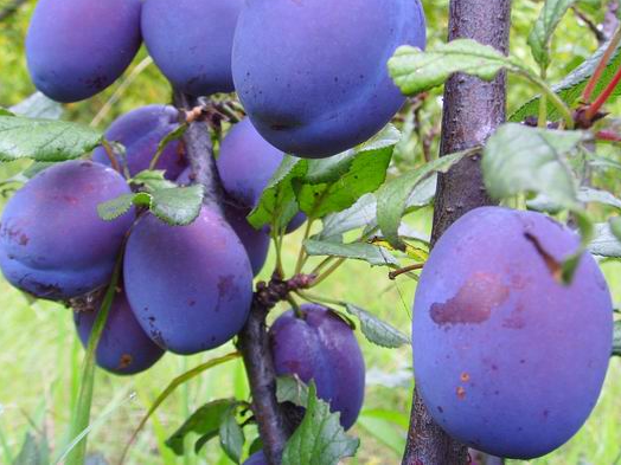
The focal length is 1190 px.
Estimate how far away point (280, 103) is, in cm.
28.6
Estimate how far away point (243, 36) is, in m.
0.29
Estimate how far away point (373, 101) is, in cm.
28.8
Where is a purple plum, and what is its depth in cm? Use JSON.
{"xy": [510, 333], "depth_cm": 25.2}
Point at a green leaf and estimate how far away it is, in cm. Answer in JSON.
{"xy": [447, 64], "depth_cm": 24.7}
